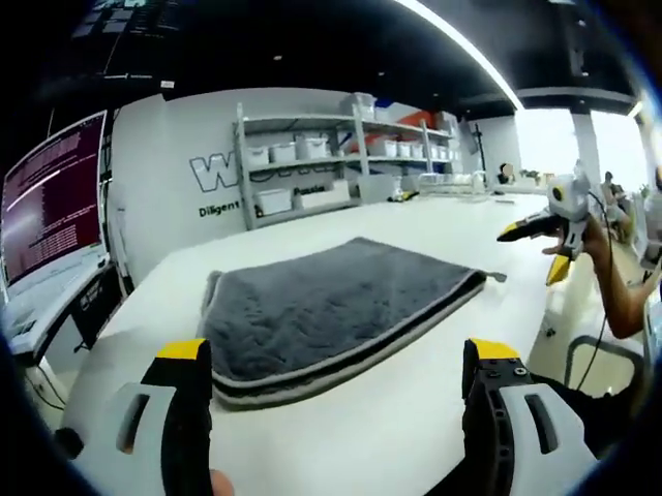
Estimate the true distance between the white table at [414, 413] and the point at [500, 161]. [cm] 643.4 cm
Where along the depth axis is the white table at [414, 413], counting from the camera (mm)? 113 mm
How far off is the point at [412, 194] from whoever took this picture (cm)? 145.3 cm
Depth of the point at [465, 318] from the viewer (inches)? 8.0 in
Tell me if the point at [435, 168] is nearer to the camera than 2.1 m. No
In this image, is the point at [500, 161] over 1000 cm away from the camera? No
